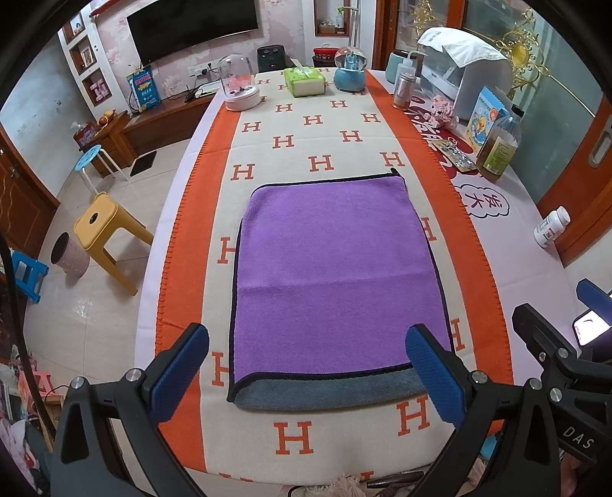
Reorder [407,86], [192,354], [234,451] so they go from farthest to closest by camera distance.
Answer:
[407,86]
[234,451]
[192,354]

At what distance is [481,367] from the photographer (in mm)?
240

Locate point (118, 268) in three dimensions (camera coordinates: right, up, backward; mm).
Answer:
(-1239, -60, -1198)

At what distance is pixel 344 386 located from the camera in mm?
238

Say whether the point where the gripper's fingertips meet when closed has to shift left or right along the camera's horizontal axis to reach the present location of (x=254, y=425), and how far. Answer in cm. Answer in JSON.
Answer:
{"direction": "left", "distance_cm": 6.1}

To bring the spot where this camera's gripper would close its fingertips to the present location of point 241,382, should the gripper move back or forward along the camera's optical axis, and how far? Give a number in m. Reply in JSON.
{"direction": "forward", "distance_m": 0.105}

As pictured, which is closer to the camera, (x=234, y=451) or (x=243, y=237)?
(x=234, y=451)

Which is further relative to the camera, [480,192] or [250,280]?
[480,192]

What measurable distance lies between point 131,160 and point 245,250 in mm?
2323

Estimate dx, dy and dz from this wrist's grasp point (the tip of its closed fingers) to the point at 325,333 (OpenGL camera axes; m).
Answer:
(0.026, -0.056, -0.149)

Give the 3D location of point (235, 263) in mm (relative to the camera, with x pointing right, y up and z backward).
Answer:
(-99, -7, -328)

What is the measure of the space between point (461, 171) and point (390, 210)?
0.785 ft

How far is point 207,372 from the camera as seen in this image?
26.2 centimetres

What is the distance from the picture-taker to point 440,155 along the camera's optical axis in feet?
1.442

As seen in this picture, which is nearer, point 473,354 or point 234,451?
point 234,451

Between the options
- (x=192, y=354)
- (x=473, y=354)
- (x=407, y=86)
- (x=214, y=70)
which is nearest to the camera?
(x=192, y=354)

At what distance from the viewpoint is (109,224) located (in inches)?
32.72

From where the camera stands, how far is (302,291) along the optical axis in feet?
1.000

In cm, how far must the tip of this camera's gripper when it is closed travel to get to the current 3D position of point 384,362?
18.5

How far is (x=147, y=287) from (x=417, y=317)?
408mm

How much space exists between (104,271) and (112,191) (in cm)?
90.5

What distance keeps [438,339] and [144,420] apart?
0.319 meters

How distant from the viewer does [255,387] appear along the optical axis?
23.8cm

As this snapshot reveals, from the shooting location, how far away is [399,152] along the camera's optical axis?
0.437 meters

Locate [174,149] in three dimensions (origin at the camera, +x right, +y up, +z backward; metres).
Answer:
(-1.184, 0.995, -1.726)

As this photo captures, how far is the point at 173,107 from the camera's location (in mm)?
1464

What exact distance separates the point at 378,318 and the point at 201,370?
0.793 feet
